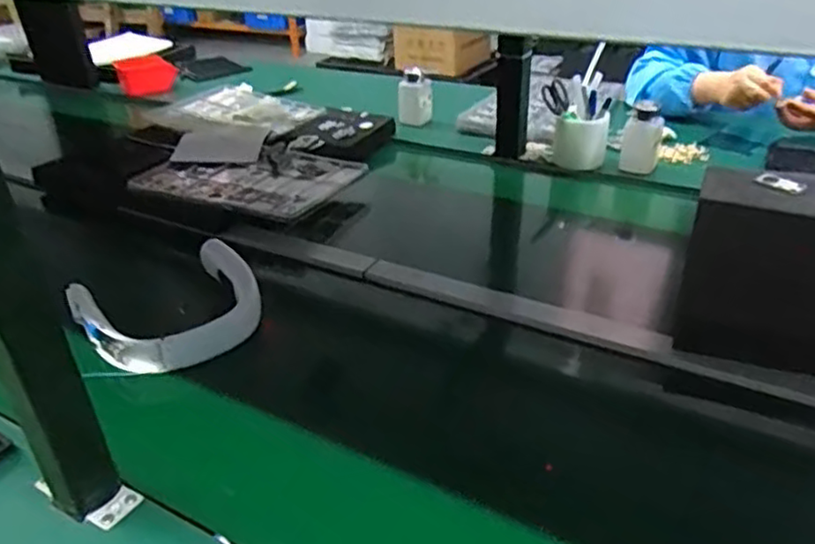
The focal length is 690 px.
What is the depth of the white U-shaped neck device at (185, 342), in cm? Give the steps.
Edges: (86, 337), (258, 283)
Actual size ≈ 20.2 cm
Size in the image = √((258 - 86)² + (337 - 283)²) = 180 px
Depth = focal length · actual size / size in the image = 690 · 20.2 / 180 = 77.4 cm
